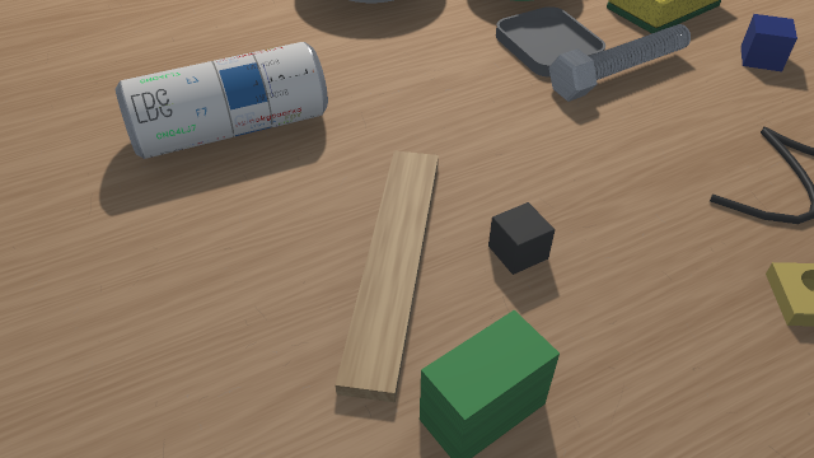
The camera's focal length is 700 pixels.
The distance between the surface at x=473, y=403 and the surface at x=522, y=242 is 12 centimetres.
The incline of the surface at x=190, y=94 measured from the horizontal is 38°.
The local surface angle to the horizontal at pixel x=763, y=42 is 90°.
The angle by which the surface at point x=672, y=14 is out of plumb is 1°.
